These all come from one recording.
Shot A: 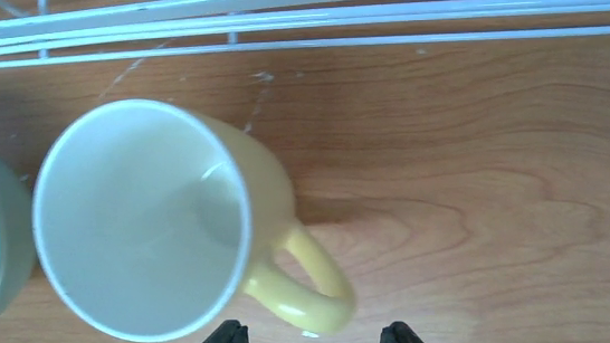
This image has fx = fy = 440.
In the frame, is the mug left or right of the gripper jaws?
left

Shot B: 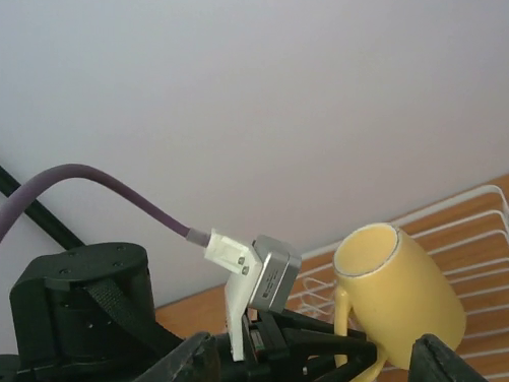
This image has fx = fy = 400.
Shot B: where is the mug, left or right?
right

